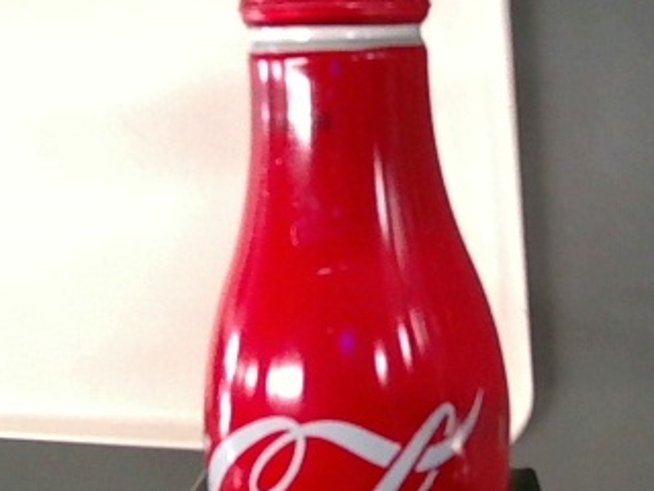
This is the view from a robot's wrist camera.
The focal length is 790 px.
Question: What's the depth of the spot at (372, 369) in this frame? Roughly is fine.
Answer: I'd estimate 11 centimetres.

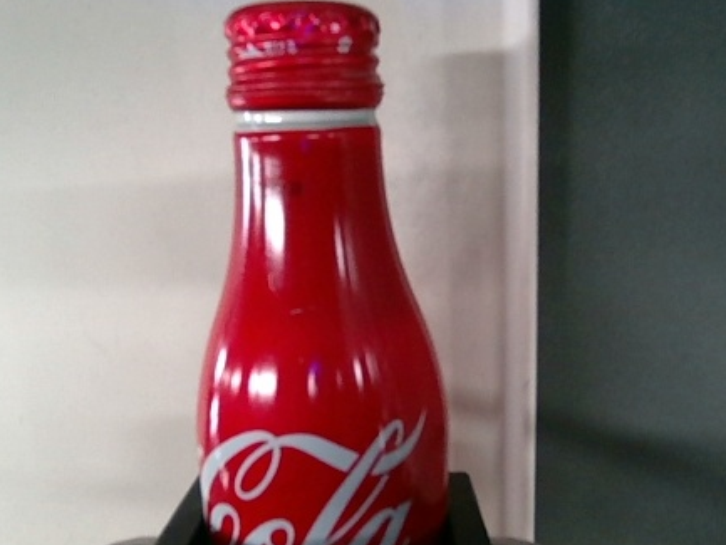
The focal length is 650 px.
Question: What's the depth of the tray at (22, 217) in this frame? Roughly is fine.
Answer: I'd estimate 22 centimetres.

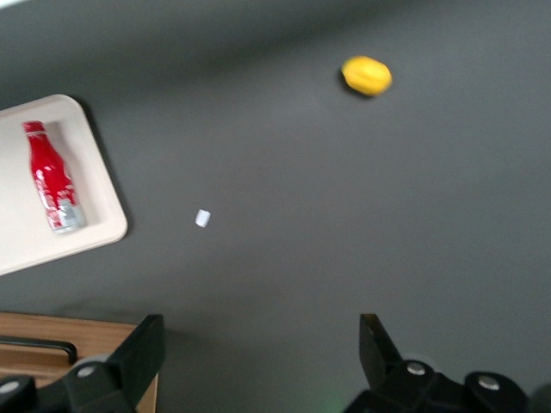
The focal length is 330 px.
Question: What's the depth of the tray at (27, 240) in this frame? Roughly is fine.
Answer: I'd estimate 60 centimetres.

